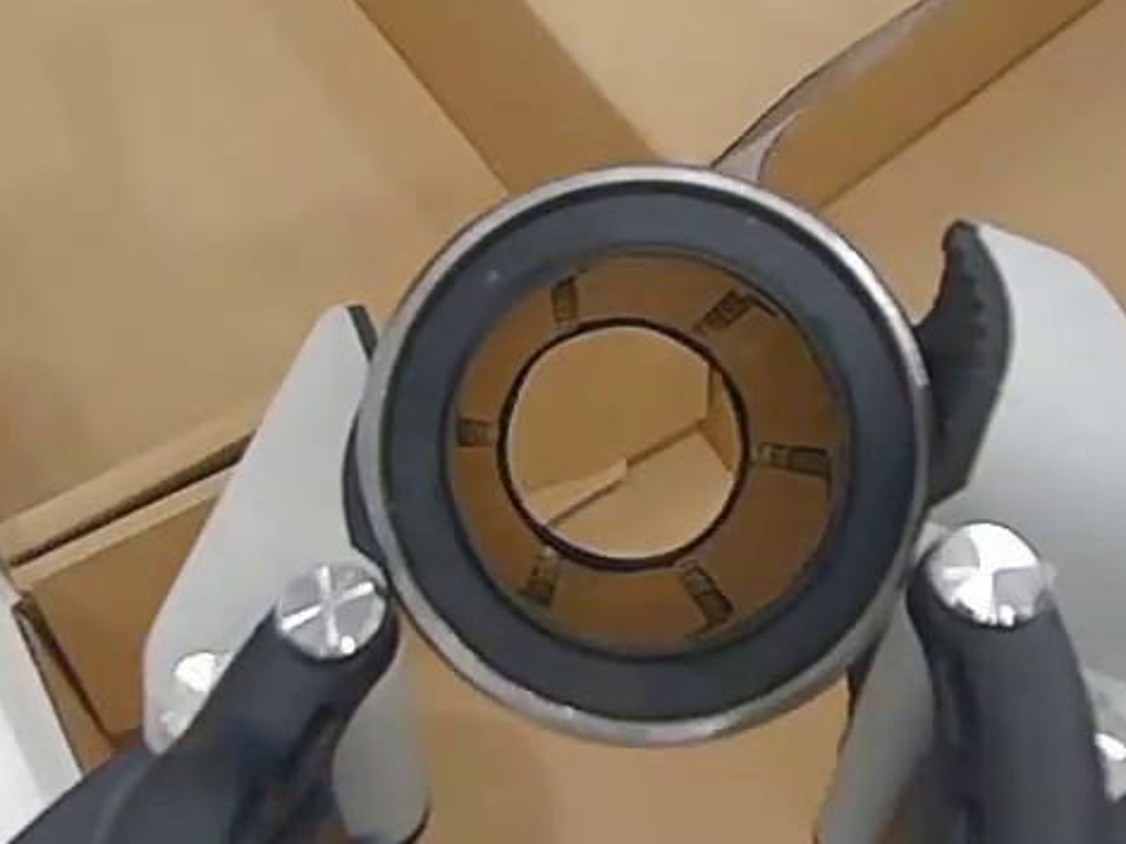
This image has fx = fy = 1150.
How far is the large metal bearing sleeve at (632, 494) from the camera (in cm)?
10.1
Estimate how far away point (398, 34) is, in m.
0.426
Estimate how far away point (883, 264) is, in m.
0.318
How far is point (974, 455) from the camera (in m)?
0.093
